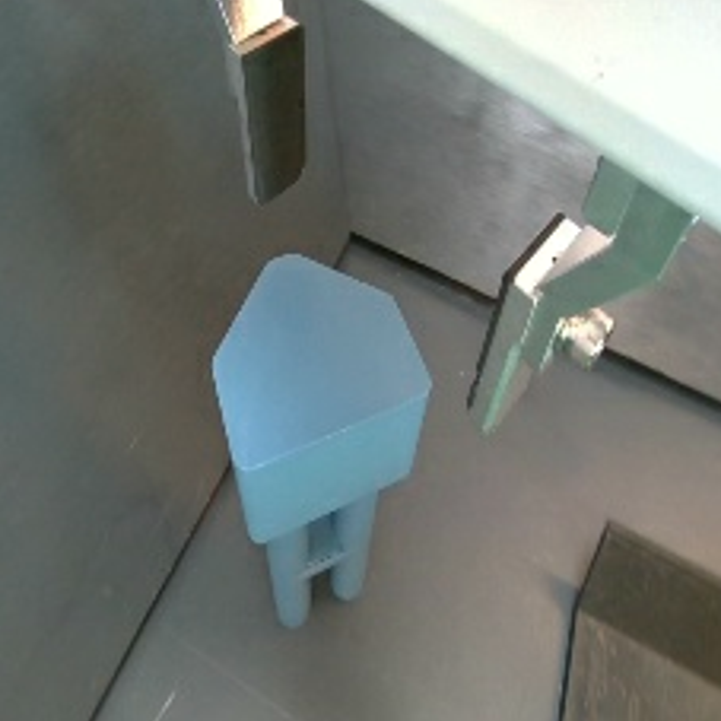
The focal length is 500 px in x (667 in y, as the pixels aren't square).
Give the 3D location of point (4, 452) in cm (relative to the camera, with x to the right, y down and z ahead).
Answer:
(-15.8, 3.1, 21.2)

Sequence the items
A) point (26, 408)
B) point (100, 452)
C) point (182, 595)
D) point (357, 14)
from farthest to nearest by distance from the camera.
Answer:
point (357, 14) → point (182, 595) → point (100, 452) → point (26, 408)

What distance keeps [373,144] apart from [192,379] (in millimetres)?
201

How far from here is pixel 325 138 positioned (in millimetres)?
382

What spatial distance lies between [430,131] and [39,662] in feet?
1.128

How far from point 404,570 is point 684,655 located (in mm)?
147

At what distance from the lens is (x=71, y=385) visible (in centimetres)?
23.5

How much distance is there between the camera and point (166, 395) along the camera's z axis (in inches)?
10.66

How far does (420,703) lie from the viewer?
0.819 feet

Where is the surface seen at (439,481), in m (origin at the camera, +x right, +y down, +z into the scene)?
(0.049, 0.056, 0.309)

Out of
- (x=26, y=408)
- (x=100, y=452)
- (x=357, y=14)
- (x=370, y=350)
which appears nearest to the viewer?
(x=370, y=350)

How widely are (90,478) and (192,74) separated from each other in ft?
0.616

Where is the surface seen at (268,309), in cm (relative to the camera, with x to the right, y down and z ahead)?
(-3.1, -1.3, 16.6)

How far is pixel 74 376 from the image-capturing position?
0.237 meters

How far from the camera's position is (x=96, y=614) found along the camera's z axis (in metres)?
0.234

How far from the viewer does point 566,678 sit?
25.7 centimetres

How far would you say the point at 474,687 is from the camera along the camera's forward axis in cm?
25.5

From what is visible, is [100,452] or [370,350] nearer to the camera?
[370,350]

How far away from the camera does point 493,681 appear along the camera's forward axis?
25.7cm

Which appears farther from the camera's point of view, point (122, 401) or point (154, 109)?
point (154, 109)

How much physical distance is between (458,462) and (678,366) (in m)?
0.165

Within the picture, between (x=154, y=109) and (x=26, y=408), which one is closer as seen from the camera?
(x=26, y=408)

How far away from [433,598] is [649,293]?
219mm
